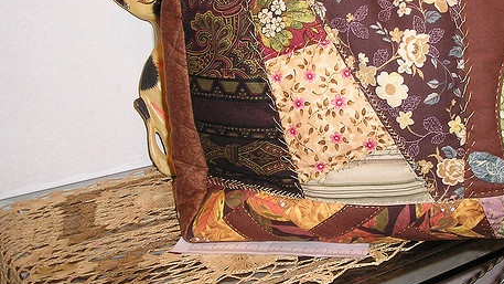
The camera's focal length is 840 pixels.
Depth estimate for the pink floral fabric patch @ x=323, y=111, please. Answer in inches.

29.4

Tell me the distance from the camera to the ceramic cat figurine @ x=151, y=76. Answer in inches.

36.0

